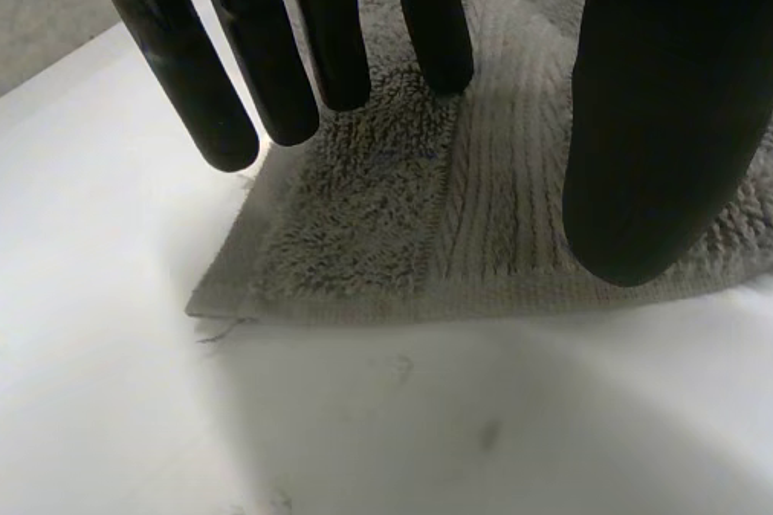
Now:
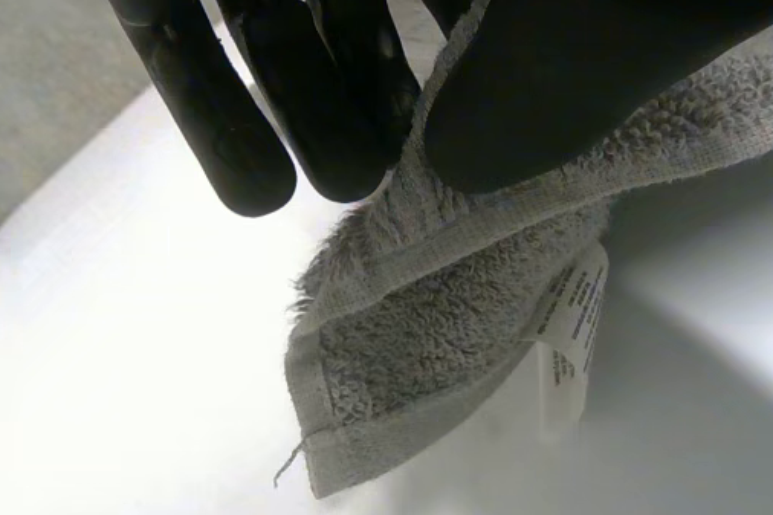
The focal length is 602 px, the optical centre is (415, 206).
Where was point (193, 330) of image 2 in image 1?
[2, 347]
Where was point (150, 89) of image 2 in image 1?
[5, 97]
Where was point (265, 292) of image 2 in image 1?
[118, 289]
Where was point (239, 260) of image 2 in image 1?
[86, 255]
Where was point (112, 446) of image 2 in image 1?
out of view
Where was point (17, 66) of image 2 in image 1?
out of view
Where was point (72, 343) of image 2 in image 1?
out of view
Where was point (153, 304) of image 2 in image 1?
out of view
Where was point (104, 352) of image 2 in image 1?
out of view
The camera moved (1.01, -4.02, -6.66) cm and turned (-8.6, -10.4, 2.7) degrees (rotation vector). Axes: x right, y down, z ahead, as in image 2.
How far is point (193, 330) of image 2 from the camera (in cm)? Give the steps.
In image 1: (2, 347)
Lens distortion: small
With the camera's turn undone = (2, 347) rotated by (8.6, 10.4, -2.7) degrees = (158, 260)
Shift in y = 260 - 330 = -70 px
Pixels from centre = 260 - 206 = 54 px
Depth = (focal length * move down - pixels from centre * move ahead) / shift = (602 * (-4.02) - 54 * (-6.66)) / (-70) = (-2420.04 - (-359.64)) / (-70) = -2060.4 / (-70) = 29.4 cm
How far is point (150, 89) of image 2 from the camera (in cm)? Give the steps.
In image 1: (5, 97)
Lens distortion: small
With the camera's turn undone = (5, 97) rotated by (8.6, 10.4, -2.7) degrees = (132, 32)
Shift in y = 32 - 89 = -57 px
Pixels from centre = 32 - 206 = -174 px
Depth = (focal length * move down - pixels from centre * move ahead) / shift = (602 * (-4.02) - (-174) * (-6.66)) / (-57) = (-2420.04 - 1158.84) / (-57) = -3578.88 / (-57) = 62.8 cm
